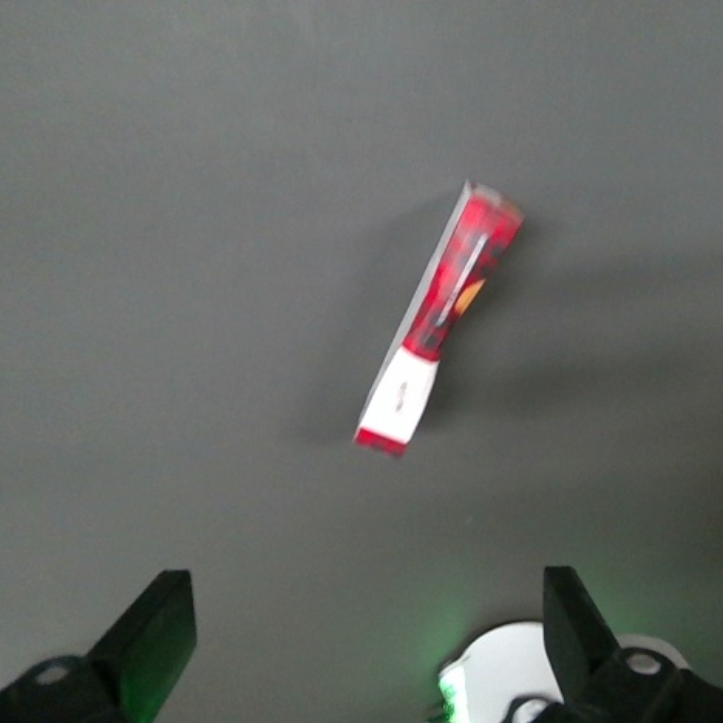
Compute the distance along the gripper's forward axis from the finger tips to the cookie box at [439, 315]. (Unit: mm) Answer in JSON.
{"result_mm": 326}
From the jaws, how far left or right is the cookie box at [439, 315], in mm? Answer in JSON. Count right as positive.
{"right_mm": 39}
